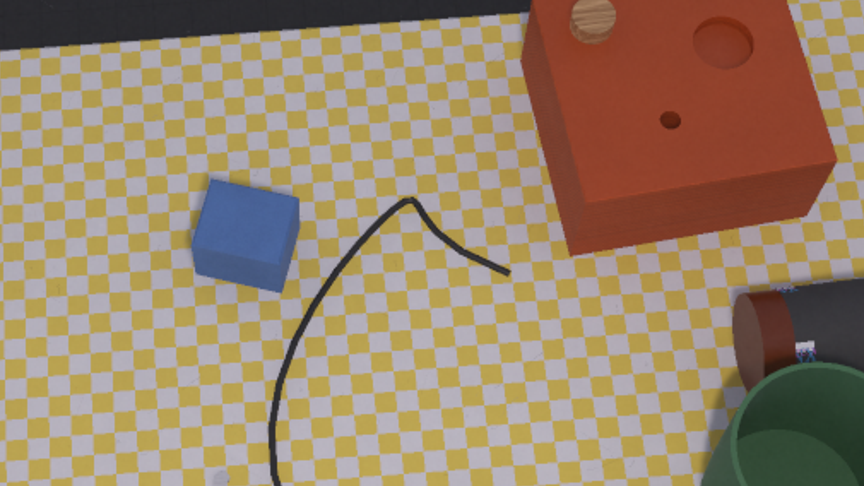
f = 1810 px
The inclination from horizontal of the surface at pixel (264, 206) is 0 deg.
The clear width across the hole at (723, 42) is 3 centimetres.
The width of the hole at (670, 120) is 1 centimetre.
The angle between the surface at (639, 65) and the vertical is 90 deg.
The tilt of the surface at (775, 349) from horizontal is 29 deg.
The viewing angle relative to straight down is 25 deg.
